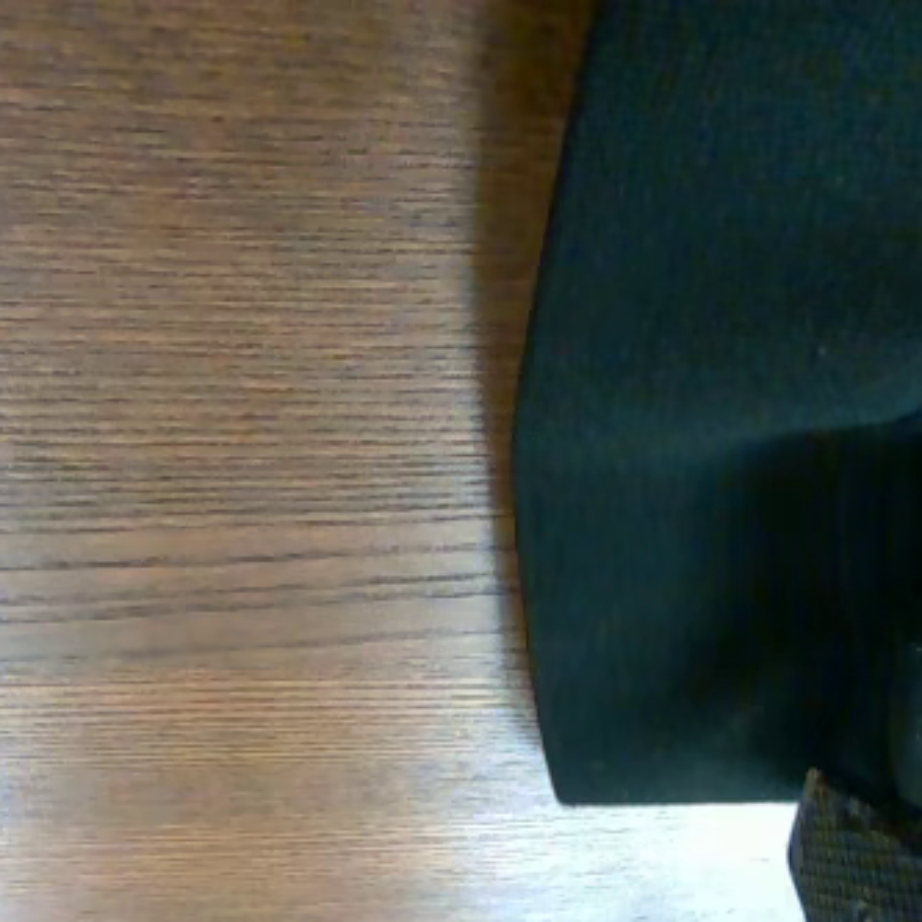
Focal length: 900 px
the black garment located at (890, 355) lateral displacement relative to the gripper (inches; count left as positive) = -3
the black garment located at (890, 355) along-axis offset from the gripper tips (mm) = 50
